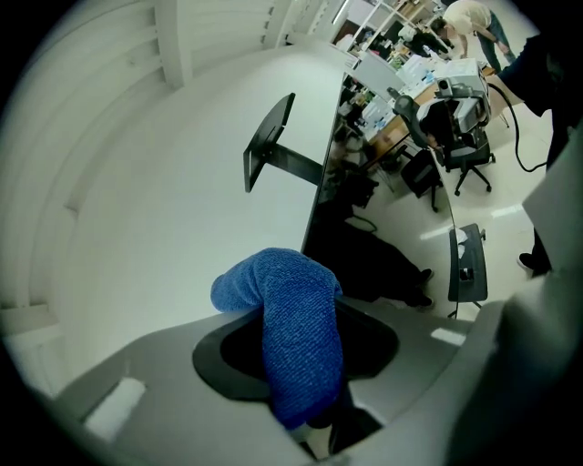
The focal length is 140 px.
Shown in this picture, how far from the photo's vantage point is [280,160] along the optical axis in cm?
30.9

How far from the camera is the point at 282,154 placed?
1.035ft
